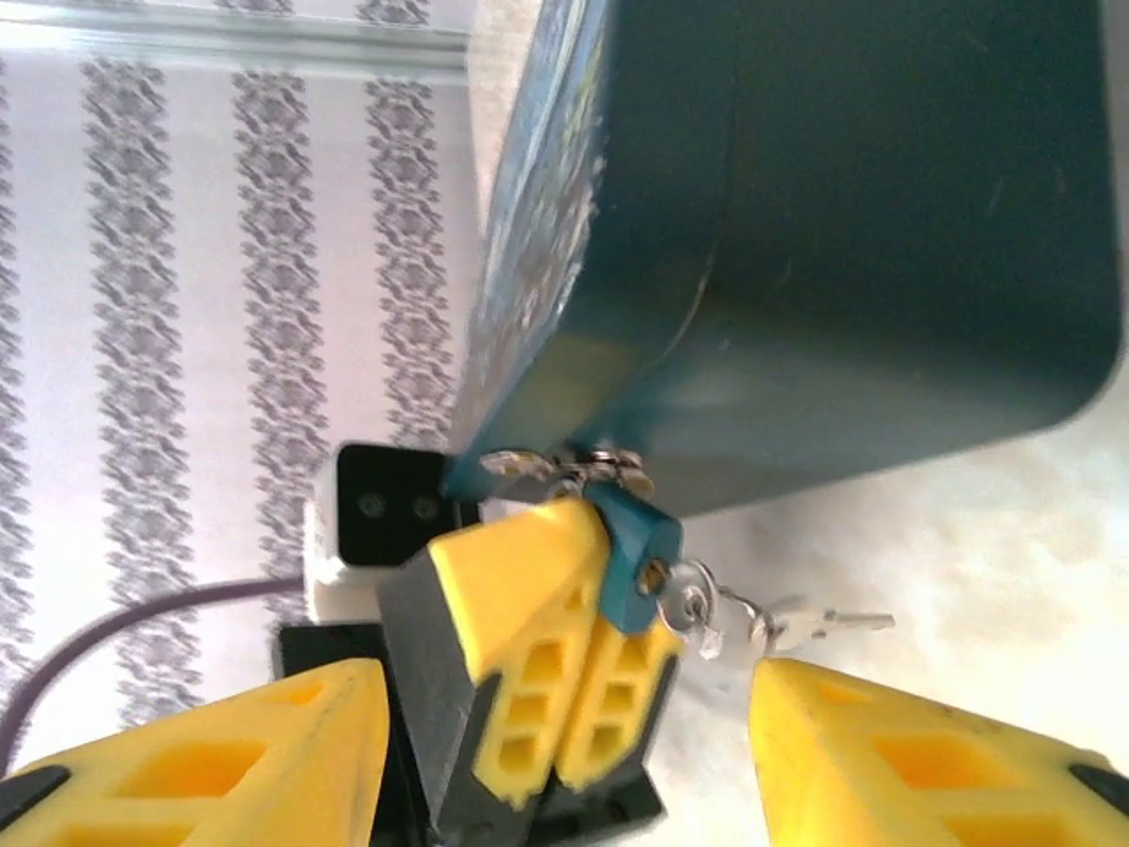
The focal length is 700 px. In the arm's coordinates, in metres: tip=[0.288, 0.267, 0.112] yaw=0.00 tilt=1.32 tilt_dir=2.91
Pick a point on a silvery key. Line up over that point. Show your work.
Silvery key: at (685, 597)
Spot straight below the gripper: right of the picture
Offset right in the picture ≈ -0.029 m
Offset up in the picture ≈ -0.003 m
Picture right, in the arm's axes = (cos(yaw), sin(yaw)) = (cos(0.00), sin(0.00)) = (1.000, 0.000)
Picture up, in the arm's axes = (-sin(yaw), cos(yaw)) = (0.000, 1.000)
Move = offset right · picture right + offset up · picture up = -0.029 · (1.000, 0.000) + (-0.003) · (0.000, 1.000) = (-0.029, -0.003) m
New position = tip + move = (0.288, 0.267) + (-0.029, -0.003) = (0.259, 0.264) m
Length of the move = √((-0.029)² + (-0.003)²) = 0.029 m
Lined up already (within 0.02 m)? 0.029 ≥ 0.02, so no
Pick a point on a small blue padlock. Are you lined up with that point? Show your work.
Small blue padlock: at (632, 547)
Spot straight below the gripper: right of the picture
Offset right in the picture ≈ -0.039 m
Offset up in the picture ≈ 0.004 m
Picture right, in the arm's axes = (cos(yaw), sin(yaw)) = (cos(0.00), sin(0.00)) = (1.000, 0.000)
Picture up, in the arm's axes = (-sin(yaw), cos(yaw)) = (0.000, 1.000)
Move = offset right · picture right + offset up · picture up = -0.039 · (1.000, 0.000) + 0.004 · (0.000, 1.000) = (-0.039, 0.004) m
New position = tip + move = (0.288, 0.267) + (-0.039, 0.004) = (0.249, 0.271) m
Length of the move = √((-0.039)² + 0.004²) = 0.039 m
Lined up (within 0.02 m)? 0.039 ≥ 0.02, so no
